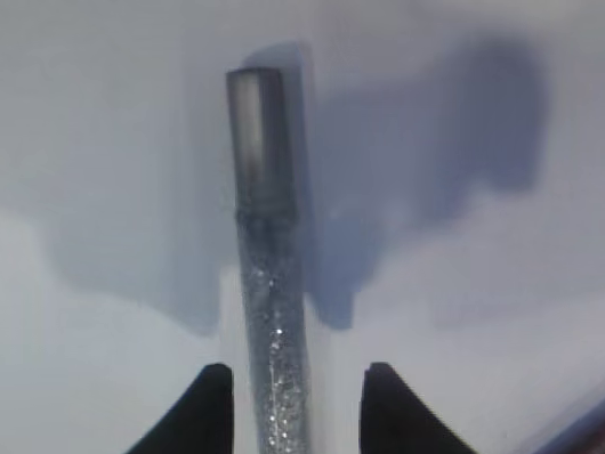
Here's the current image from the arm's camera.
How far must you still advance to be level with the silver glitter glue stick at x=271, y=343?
20 mm
